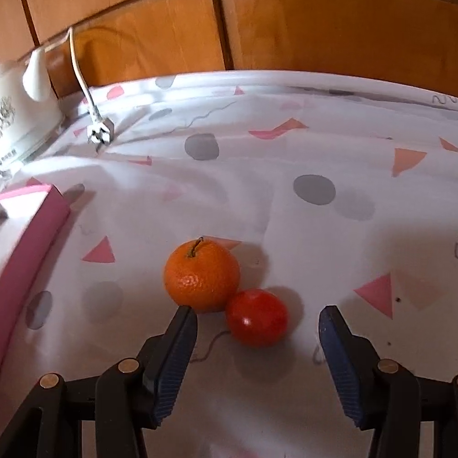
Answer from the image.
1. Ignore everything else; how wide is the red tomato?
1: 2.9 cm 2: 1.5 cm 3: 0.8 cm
1
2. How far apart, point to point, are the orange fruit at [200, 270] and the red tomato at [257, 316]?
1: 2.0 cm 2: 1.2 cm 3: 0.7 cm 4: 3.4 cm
4
